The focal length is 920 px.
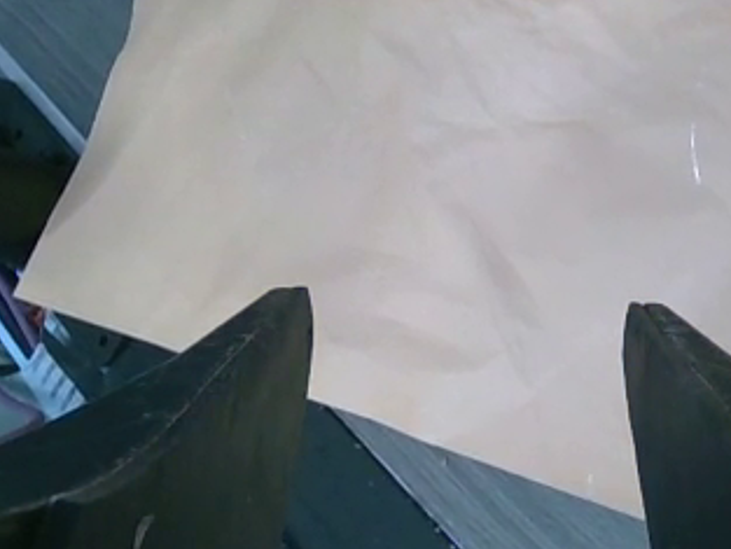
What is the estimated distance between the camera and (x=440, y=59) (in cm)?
40.6

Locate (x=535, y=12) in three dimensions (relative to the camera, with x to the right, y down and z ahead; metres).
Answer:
(0.073, -0.112, 0.381)

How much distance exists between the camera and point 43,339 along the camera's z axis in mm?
541

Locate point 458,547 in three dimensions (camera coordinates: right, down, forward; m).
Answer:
(0.039, 0.113, 0.385)

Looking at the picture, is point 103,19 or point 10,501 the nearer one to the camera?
point 10,501

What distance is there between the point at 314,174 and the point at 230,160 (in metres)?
0.05

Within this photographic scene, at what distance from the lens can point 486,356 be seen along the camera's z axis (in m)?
0.38

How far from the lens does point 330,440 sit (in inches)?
16.74

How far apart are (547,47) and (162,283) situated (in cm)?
23.0

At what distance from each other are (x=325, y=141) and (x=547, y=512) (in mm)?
196

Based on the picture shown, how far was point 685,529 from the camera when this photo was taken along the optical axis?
0.10 metres

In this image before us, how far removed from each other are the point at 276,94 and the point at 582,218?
17.5 centimetres

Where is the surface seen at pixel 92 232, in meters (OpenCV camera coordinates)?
(-0.145, -0.023, 0.511)

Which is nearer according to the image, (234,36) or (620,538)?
(620,538)

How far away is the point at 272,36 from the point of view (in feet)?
1.52

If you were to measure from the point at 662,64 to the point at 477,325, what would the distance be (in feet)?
0.43

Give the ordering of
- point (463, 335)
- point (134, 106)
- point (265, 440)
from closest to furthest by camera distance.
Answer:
point (265, 440)
point (463, 335)
point (134, 106)

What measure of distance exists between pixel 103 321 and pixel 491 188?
0.23 metres

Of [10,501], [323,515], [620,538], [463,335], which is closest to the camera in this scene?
[10,501]

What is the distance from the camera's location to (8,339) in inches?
22.00

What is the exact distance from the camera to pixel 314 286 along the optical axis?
1.422ft

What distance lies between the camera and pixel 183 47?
0.50 meters

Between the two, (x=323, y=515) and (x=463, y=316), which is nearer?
(x=463, y=316)
